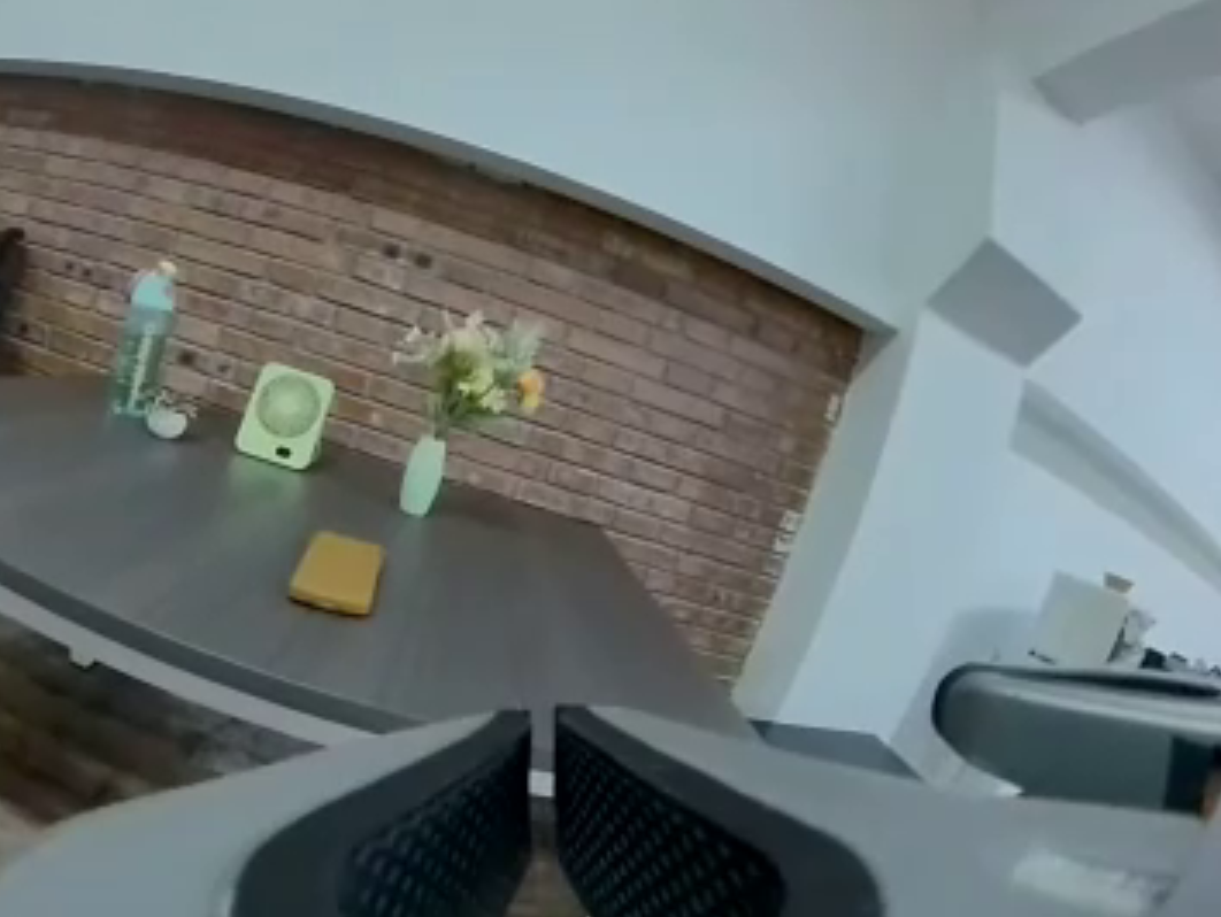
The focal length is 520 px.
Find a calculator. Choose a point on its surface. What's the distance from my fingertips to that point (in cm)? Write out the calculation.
Where the fingertips would meet: pixel (589, 695), depth ~ 11.0 cm
Calculator: pixel (332, 577), depth ~ 47.8 cm
Forward = object depth - fingertip depth = 47.8 - 11.0 = 36.8 cm
Right of the fingertips ~ -22.3 cm
Down from the fingertips ~ 6.5 cm
Total distance = sqrt(forward**2 + right**2 + down**2) = sqrt(36.8**2 + (-22.3)**2 + 6.5**2) = 43.5 cm
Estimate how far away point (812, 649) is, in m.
1.086
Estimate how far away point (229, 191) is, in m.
0.994
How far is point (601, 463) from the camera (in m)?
1.178
